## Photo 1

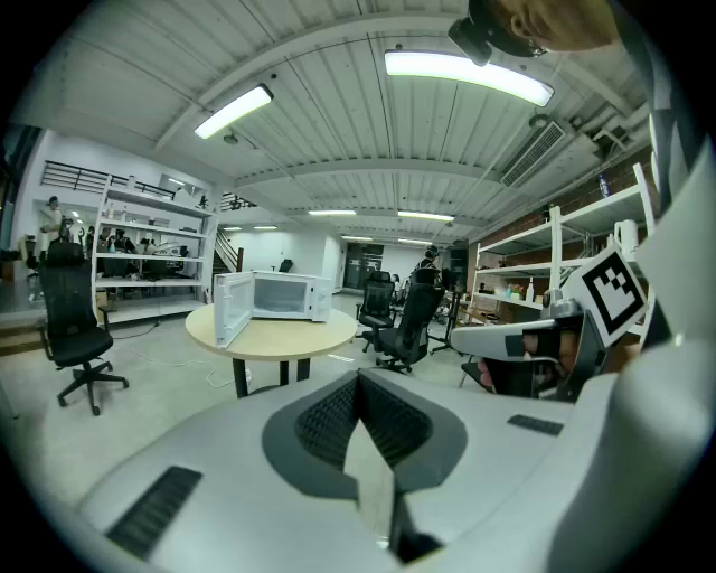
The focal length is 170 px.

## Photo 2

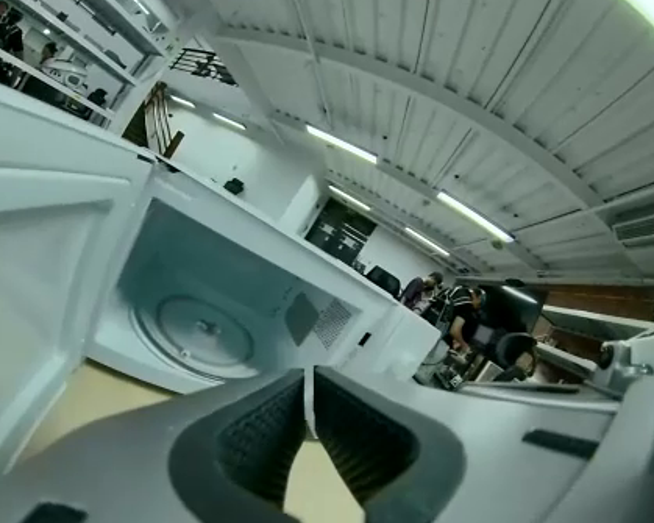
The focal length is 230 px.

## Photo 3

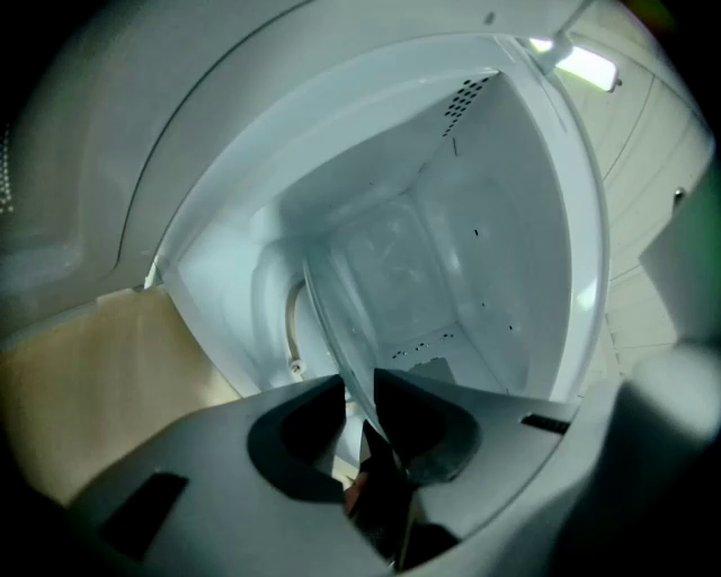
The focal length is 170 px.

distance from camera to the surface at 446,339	0.31 m
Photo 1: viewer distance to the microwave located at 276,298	0.94 m
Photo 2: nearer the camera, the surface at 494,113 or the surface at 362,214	the surface at 494,113
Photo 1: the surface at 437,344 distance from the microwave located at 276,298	2.83 m
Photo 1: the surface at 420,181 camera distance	2.72 m
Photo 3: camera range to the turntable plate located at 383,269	0.32 m
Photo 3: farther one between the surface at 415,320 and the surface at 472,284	the surface at 415,320
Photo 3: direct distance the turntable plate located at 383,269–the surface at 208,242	0.27 m
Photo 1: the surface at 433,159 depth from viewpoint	2.06 m
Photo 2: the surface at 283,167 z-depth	4.42 m
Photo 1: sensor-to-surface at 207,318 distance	0.69 m
